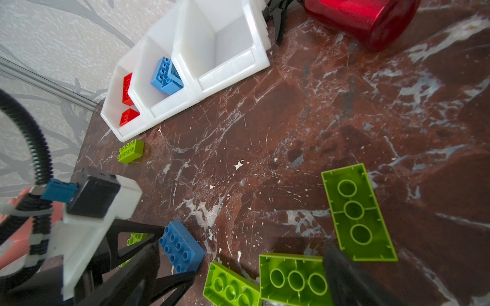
length estimate for the blue lego at (184, 252) (millimeters) ... 67
nearer of the green brick at (365, 241) and the green lego at (131, 151) ... green brick
measured distance the blue lego at (184, 252) to the green lego at (131, 151) (millimeters) ... 256
